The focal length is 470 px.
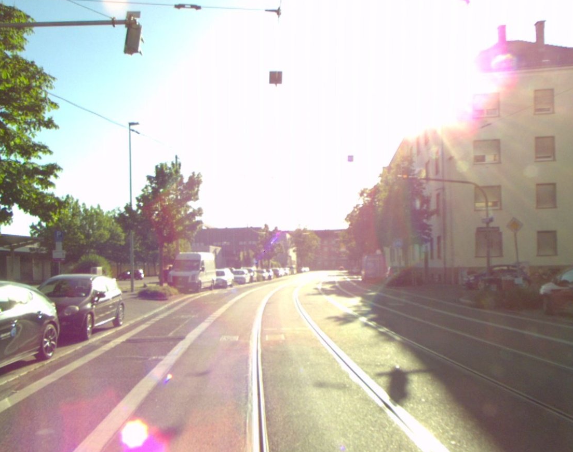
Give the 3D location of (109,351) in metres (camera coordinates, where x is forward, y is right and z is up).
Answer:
(9.39, -3.76, -2.64)

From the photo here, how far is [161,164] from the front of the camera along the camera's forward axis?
23407 millimetres

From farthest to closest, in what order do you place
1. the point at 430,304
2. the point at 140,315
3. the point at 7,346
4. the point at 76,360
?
1. the point at 430,304
2. the point at 140,315
3. the point at 76,360
4. the point at 7,346

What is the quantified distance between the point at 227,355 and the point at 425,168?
3622 centimetres

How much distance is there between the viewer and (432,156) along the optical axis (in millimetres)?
39116

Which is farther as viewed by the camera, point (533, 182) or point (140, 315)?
point (533, 182)

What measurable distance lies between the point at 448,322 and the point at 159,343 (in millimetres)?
7894

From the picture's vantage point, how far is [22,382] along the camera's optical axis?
22.5ft

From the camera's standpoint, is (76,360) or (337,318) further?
(337,318)

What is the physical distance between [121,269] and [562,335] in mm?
69357

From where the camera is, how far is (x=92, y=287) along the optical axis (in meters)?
11.2

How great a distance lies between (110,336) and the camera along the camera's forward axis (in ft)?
37.9

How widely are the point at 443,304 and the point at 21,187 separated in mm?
15498

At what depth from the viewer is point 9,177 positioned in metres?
12.2

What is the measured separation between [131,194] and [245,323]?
17174 mm

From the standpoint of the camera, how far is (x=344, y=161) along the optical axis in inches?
751

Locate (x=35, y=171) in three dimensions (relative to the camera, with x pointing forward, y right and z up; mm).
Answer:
(12836, -7087, 1473)

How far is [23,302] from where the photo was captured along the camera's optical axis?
752cm

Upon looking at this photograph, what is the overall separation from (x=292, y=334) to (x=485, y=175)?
26599 millimetres

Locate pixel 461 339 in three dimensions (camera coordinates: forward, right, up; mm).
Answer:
(10278, 3681, -2484)

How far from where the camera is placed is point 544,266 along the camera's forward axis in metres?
33.0

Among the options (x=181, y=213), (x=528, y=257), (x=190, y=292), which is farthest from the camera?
(x=528, y=257)
